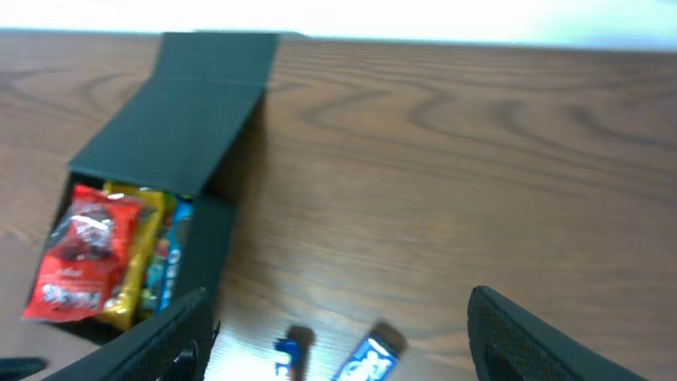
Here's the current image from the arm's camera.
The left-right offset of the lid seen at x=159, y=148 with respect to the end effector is 21.8 centimetres left.
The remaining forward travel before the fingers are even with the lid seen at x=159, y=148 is 32.7 centimetres.
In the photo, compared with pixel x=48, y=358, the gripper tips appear higher.
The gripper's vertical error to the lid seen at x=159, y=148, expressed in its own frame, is 5.7 centimetres down.
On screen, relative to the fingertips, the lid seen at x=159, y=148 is higher.
